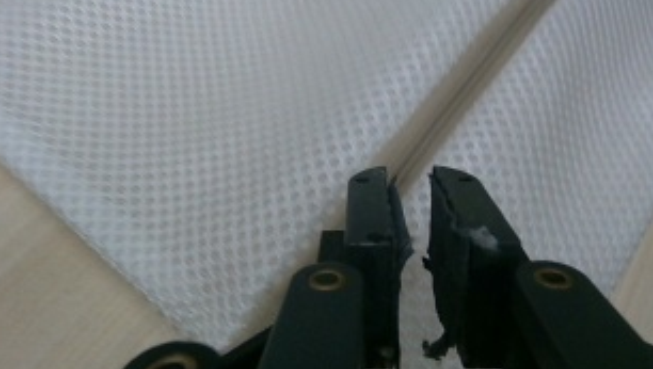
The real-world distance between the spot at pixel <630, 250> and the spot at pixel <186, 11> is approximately 17.7 centimetres.
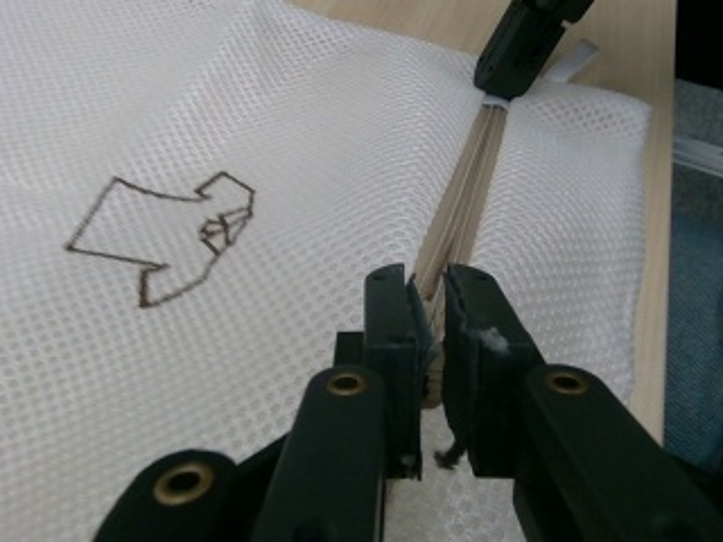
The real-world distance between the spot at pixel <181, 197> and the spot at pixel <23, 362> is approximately 7.9 centimetres.
